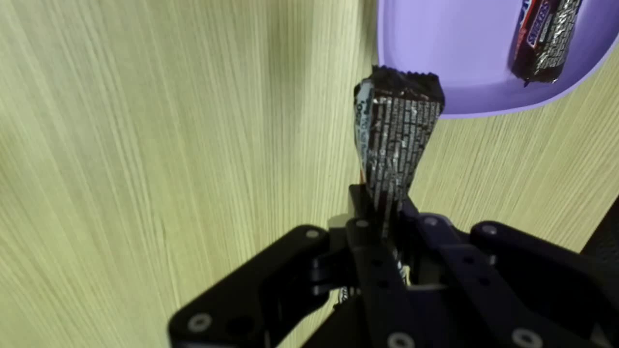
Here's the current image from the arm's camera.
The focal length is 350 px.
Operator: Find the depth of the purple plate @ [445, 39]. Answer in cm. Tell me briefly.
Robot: 27.7 centimeters or so.
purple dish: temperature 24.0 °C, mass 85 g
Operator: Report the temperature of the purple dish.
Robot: 24.0 °C
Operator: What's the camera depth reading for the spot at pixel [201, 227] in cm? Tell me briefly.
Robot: About 36.2 centimeters from the camera.
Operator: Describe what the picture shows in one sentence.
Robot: A black robotic gripper holds a dark-wrapped candy bar above a light wood-grain surface, near a purple dish with another wrapped bar in it.
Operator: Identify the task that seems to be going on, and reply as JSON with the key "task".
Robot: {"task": "moving wrapped candy bars to or from a purple dish"}
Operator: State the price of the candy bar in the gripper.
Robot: Can't tell from the photo.
